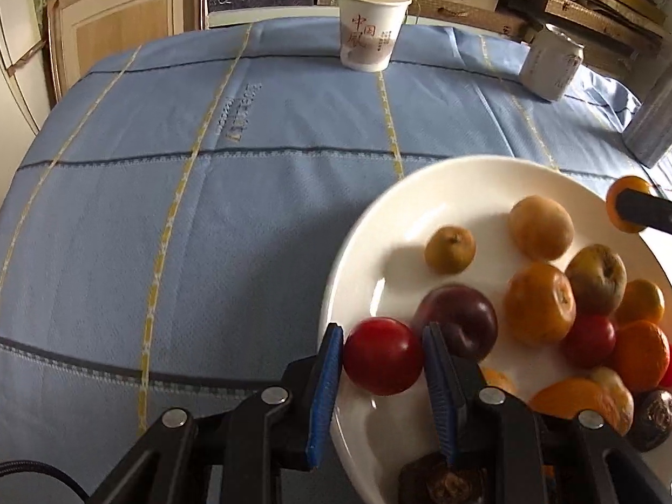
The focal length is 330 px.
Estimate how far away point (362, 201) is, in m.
0.215
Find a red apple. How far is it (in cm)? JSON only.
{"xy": [382, 355], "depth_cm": 11.1}
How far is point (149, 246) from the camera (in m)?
0.172
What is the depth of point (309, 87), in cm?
27.9
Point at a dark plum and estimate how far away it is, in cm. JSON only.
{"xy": [462, 320], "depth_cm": 13.3}
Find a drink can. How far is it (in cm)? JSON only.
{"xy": [551, 63], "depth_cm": 30.6}
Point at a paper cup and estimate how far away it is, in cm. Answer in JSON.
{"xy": [370, 28], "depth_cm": 26.4}
